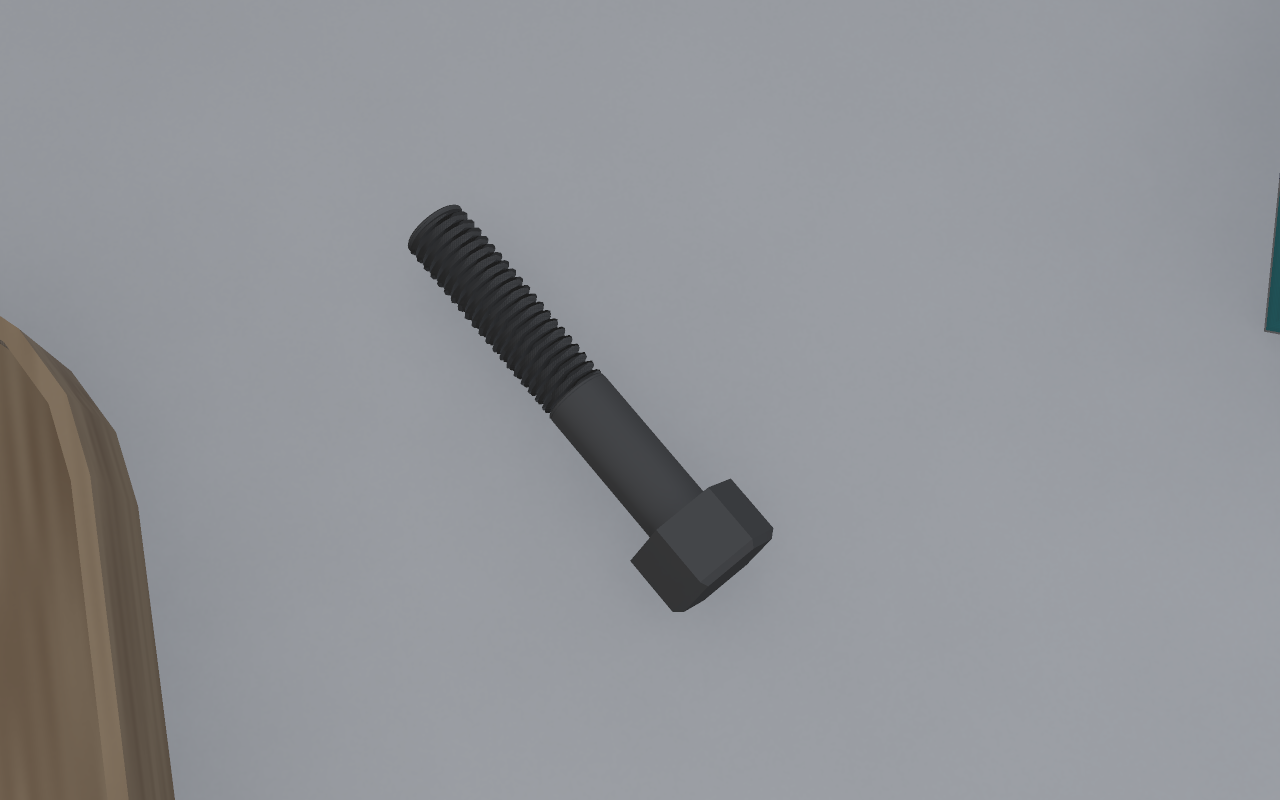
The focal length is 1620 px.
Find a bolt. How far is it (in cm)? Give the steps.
Position in the image: (596, 420)
Opposite edges: (428, 216), (729, 578)
Size in the image = √((729 - 428)² + (578 - 216)²) = 471 px
True size ≈ 6.6 cm
Depth = focal length · true size / size in the image = 1620 · 6.6 / 471 = 22.7 cm
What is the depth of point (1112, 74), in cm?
24.7
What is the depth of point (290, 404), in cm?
23.4
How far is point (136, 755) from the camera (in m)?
0.206
